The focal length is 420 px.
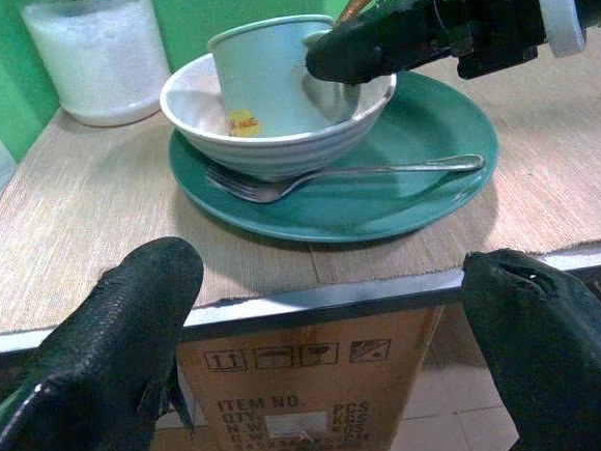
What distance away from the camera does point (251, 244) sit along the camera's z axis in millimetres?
260

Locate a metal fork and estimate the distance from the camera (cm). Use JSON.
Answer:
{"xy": [264, 191], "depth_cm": 26.8}

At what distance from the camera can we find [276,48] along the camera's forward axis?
0.236 meters

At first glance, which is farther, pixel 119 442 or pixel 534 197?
pixel 534 197

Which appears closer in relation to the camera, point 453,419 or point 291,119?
point 291,119

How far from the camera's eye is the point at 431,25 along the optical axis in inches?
6.40

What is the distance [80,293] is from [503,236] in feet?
0.815

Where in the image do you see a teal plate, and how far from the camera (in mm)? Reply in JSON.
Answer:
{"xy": [416, 178], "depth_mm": 275}

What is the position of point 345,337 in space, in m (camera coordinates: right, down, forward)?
(0.052, 0.130, 0.492)

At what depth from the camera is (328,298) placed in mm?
230

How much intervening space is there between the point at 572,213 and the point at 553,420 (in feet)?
0.760

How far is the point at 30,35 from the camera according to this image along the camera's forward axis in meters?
0.368

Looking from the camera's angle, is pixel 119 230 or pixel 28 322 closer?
pixel 28 322

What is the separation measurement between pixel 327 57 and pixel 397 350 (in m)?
0.412

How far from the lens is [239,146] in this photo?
0.751ft

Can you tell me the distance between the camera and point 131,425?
0.066 metres

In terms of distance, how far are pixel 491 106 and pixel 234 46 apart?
0.232 metres

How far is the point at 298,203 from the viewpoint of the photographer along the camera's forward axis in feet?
0.884

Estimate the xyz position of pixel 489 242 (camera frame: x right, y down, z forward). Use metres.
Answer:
(0.109, 0.010, 0.246)
